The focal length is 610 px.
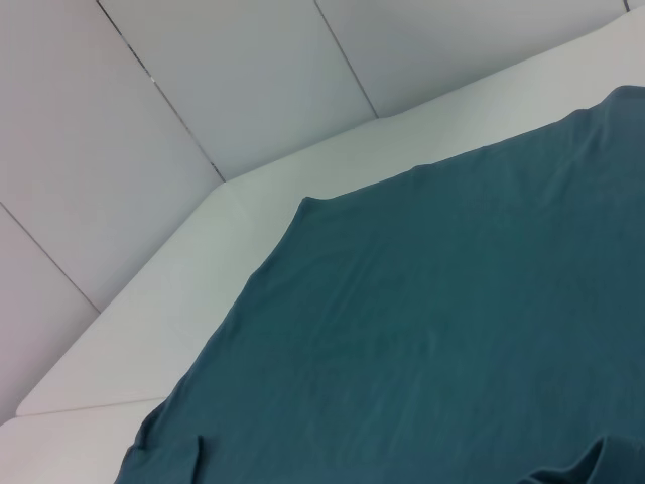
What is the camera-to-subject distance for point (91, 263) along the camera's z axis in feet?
3.36

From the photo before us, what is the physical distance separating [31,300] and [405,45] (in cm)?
69.1

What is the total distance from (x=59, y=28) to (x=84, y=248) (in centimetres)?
37.4

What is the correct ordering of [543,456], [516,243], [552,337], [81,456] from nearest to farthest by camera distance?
[543,456], [552,337], [516,243], [81,456]

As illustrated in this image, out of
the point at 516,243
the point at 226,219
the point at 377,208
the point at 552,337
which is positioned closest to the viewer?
the point at 552,337

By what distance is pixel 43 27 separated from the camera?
1.02 m

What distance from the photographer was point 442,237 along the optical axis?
595 millimetres

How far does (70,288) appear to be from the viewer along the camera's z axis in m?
0.99

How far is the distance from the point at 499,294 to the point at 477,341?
0.05 m

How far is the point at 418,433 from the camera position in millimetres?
404

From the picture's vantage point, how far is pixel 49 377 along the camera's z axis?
0.88 metres

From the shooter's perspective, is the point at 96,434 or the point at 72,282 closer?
the point at 96,434

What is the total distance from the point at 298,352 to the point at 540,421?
0.846 ft

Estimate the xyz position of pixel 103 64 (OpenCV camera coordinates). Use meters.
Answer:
(-0.400, -0.321, 1.097)

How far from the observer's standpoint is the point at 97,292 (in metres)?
1.03

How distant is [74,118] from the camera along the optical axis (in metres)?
1.04

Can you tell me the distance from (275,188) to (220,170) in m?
0.26

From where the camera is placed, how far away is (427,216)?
0.65m

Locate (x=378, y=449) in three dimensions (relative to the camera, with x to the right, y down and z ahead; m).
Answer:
(0.034, 0.137, 0.412)

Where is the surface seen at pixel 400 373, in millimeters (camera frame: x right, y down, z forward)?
(55, 98, 464)

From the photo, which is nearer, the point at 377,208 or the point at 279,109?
the point at 377,208

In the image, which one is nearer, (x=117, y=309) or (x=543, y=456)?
(x=543, y=456)

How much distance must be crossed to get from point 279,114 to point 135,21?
30.5cm
